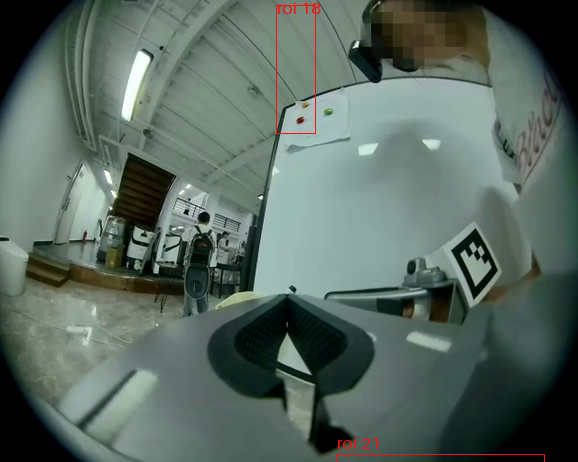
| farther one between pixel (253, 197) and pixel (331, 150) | pixel (253, 197) |
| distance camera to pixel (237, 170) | 265 cm |
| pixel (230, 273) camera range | 323 cm |
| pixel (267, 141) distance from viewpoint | 179 cm |
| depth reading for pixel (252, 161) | 230 cm |
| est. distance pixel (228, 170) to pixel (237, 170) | 22 cm |
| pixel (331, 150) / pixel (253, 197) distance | 348 cm |
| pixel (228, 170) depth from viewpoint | 248 cm |
